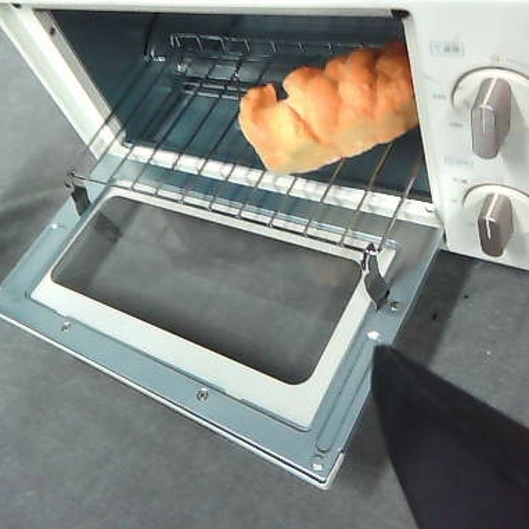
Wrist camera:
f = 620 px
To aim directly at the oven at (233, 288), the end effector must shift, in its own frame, down.
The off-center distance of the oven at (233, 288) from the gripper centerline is 4.2 cm right.
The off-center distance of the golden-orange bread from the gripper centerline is 9.4 cm right.
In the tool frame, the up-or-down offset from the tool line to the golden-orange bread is 0.8 cm up.
